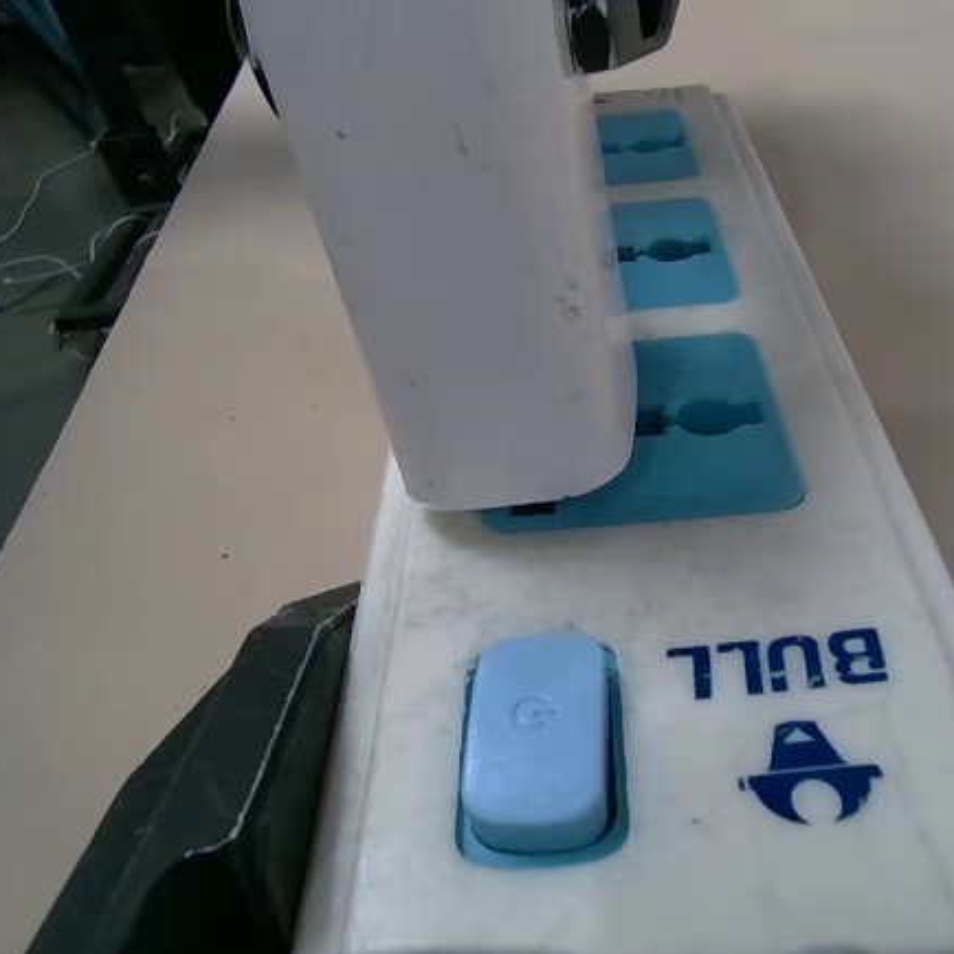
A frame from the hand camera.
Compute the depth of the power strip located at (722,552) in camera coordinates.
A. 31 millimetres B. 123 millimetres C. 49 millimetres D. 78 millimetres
D
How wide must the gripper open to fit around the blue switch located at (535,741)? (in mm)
13 millimetres.
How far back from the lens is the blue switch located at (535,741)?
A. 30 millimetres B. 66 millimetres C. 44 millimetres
B
